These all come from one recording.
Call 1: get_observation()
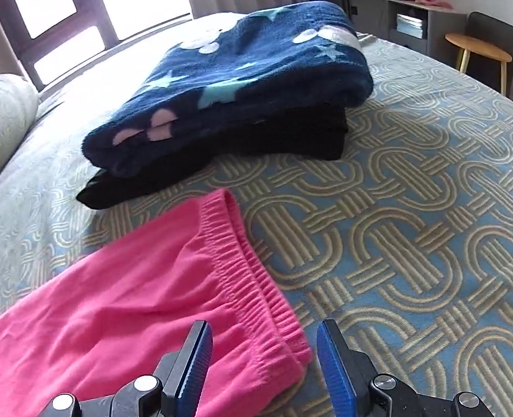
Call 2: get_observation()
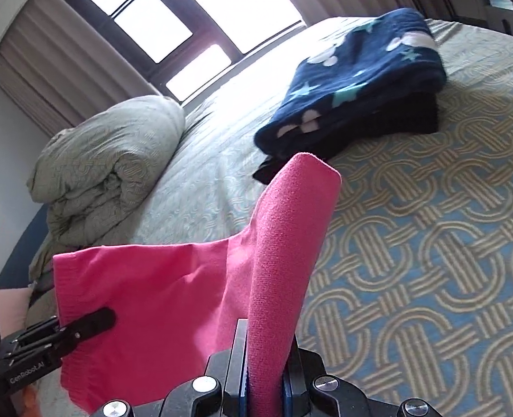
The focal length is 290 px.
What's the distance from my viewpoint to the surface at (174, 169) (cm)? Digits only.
96.2
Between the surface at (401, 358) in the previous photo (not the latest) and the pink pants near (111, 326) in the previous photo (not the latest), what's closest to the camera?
surface at (401, 358) in the previous photo (not the latest)
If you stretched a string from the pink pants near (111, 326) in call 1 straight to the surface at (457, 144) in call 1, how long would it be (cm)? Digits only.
36.3
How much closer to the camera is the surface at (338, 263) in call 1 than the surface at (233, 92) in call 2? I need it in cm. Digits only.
102.0
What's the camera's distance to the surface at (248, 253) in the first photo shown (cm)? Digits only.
19.1
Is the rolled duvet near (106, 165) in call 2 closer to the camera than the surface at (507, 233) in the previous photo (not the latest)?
No.
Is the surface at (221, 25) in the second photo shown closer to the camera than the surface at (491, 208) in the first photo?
No.
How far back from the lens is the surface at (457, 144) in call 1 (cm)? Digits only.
25.4
